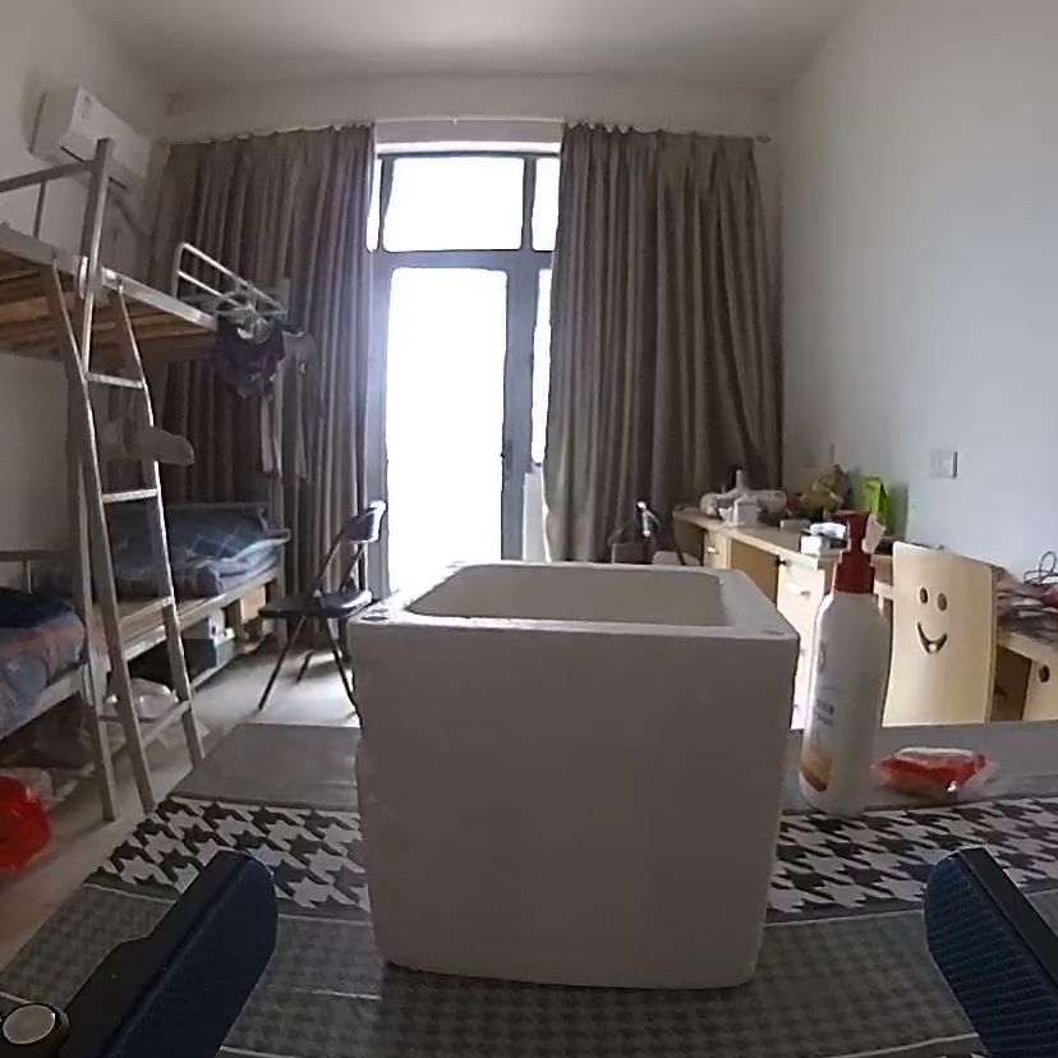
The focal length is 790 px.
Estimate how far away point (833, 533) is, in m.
2.085
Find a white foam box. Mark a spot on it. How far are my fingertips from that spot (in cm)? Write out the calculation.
Where the fingertips would meet: pixel (596, 832), depth ≈ 13.1 cm
White foam box: pixel (567, 737), depth ≈ 29.4 cm
Ahead = object depth - fingertip depth = 29.4 - 13.1 = 16.3 cm
Right of the fingertips ≈ -1.1 cm
Down from the fingertips ≈ 0.7 cm
Straight-line distance = sqrt(ahead^2 + right^2 + down^2) = sqrt(16.3^2 + (-1.1)^2 + 0.7^2) = 16.4 cm
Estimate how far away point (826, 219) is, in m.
3.151
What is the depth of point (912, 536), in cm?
258.1
